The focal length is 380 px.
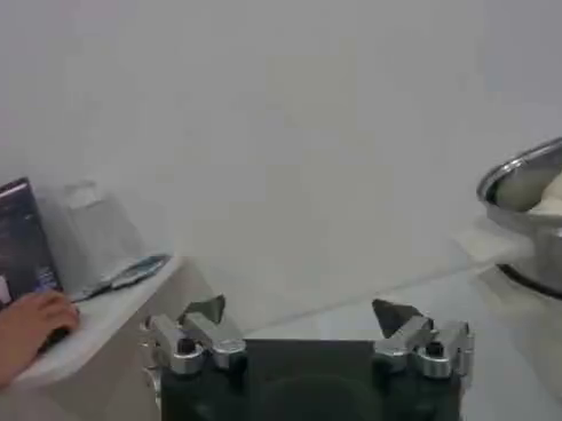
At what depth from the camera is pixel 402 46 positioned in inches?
23.99

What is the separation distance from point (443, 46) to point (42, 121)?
74.3 cm

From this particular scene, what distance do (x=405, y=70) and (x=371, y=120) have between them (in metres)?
0.096

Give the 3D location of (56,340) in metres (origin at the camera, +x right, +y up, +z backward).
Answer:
(-0.317, -0.184, -0.531)

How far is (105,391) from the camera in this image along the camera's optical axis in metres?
0.852

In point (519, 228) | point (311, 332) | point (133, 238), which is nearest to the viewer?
point (519, 228)

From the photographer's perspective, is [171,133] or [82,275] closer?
[171,133]

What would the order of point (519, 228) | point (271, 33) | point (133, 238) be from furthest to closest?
1. point (133, 238)
2. point (271, 33)
3. point (519, 228)

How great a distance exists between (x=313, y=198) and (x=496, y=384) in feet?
1.296

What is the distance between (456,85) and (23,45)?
2.554 ft

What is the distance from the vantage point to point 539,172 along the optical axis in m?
0.437

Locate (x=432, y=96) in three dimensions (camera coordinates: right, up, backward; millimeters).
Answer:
(251, 189, -624)

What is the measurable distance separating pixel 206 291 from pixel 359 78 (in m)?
0.502

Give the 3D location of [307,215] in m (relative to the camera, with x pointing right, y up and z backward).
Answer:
(0.050, -0.010, -0.706)

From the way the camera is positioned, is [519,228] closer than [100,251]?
Yes

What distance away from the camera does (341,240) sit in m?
0.709

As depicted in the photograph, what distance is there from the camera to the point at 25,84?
2.357 feet

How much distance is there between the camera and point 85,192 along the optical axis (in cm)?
70.5

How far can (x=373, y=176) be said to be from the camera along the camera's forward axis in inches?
26.45

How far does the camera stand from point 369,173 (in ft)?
2.202

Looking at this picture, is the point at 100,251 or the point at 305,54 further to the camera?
the point at 100,251

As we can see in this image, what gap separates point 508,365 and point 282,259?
1.329 feet

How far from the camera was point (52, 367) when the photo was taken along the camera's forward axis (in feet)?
1.473
